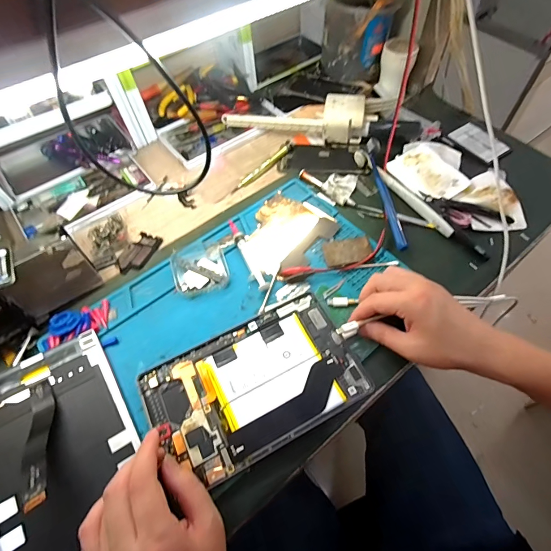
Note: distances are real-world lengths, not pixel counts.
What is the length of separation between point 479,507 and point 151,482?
0.499 meters

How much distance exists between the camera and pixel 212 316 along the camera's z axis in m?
0.407

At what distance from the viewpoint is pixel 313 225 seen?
1.510 feet

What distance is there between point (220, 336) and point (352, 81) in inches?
20.11

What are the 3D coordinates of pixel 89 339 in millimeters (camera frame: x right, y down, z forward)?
(-200, 69, 391)

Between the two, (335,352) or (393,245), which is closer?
(335,352)

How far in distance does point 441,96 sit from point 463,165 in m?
0.165

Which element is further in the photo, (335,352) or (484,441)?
(484,441)

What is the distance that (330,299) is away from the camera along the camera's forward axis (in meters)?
0.405

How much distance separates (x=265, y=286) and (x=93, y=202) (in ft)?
0.950

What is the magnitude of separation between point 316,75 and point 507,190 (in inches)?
15.55

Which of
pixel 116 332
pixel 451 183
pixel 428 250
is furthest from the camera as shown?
pixel 451 183

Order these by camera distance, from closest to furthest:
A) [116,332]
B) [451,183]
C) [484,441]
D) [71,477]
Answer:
1. [71,477]
2. [116,332]
3. [451,183]
4. [484,441]

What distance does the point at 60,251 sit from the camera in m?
0.398

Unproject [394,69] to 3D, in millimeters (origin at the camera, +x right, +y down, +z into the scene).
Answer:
(193, -334, 557)

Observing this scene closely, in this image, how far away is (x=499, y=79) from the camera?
1078 mm

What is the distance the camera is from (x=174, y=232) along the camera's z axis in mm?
483

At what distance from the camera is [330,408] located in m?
0.341

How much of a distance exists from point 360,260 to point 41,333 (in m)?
0.375

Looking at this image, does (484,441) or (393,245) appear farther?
(484,441)

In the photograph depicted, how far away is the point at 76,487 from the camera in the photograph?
326mm

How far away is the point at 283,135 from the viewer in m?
0.567

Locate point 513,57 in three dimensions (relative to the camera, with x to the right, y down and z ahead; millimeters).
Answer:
(711, -650, 1009)
